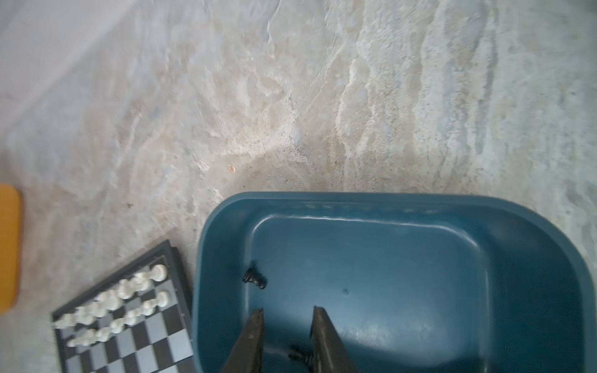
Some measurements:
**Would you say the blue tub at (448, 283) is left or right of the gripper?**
right

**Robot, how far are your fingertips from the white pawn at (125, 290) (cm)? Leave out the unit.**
26.8

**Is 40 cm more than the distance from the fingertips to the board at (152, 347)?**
yes

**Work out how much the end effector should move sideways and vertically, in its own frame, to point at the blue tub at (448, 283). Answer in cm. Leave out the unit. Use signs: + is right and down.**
[13.6, 4.8]

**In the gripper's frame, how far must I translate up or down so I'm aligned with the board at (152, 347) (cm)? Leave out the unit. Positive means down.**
17.1

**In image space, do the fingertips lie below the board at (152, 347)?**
no

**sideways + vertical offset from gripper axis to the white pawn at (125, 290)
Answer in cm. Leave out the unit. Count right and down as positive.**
[-20.1, 12.3]

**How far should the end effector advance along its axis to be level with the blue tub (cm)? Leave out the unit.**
6.4

